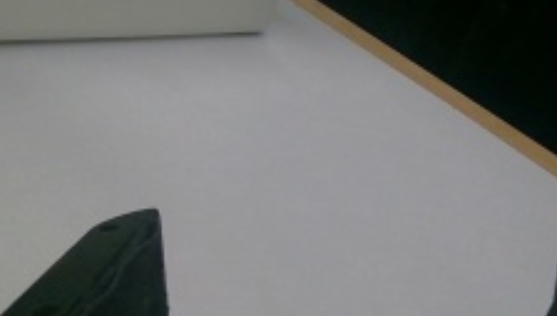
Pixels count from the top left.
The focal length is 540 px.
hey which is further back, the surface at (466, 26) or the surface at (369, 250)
The surface at (466, 26)
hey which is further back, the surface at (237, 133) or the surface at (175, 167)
The surface at (237, 133)
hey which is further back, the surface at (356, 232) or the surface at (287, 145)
The surface at (287, 145)
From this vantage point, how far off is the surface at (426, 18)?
1580 mm
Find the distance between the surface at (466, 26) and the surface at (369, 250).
1423 mm
